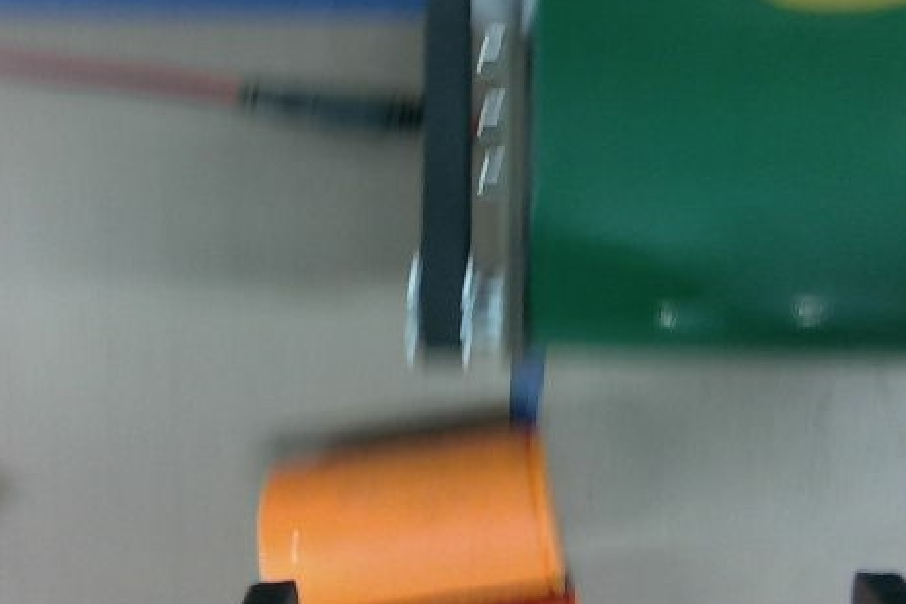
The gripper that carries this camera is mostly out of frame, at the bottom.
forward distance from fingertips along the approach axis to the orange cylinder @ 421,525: 88 millimeters
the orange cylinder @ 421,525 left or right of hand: Left
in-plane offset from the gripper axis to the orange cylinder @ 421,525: Left: 34 millimeters, down: 22 millimeters
